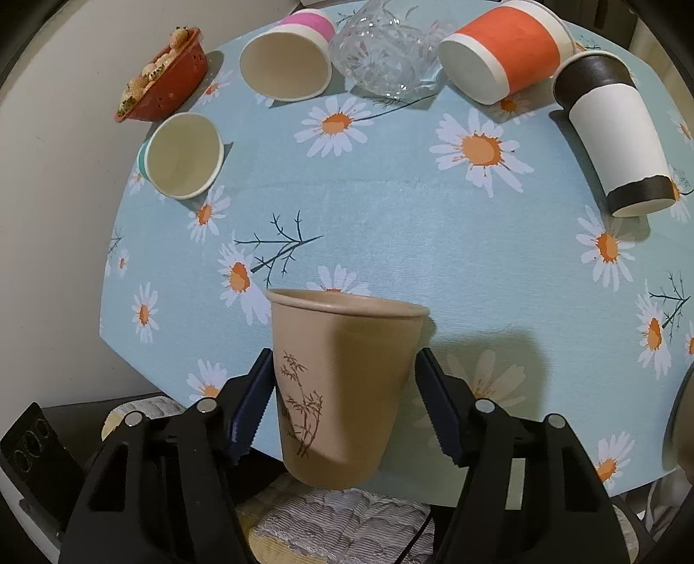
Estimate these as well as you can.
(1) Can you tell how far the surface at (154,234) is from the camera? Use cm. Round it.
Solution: Approx. 24 cm.
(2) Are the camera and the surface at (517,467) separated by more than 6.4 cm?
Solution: Yes.
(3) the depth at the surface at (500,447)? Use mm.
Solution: Approx. 54 mm.
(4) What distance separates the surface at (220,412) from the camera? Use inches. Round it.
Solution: Approx. 3 in.
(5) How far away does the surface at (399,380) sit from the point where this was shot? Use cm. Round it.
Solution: Approx. 10 cm.
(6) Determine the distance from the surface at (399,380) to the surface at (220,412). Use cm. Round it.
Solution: Approx. 7 cm.
